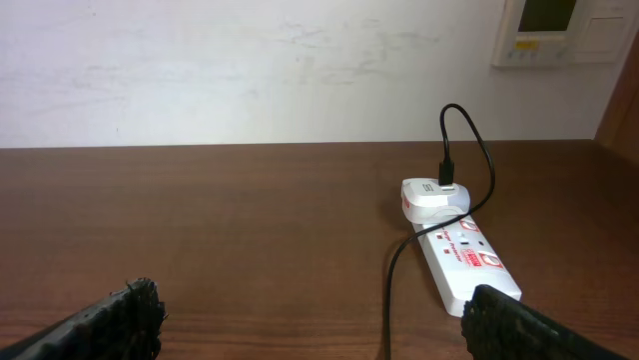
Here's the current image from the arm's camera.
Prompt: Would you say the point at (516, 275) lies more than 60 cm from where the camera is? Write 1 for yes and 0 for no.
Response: 0

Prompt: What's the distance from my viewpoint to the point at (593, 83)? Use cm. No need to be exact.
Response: It's 57 cm away.

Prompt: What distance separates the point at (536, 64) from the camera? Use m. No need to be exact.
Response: Around 0.55 m.

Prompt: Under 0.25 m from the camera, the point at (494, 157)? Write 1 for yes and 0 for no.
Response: 0

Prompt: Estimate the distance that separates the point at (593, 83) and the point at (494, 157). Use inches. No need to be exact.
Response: Approximately 9 in.

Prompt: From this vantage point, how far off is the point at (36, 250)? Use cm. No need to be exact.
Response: That's 37 cm.

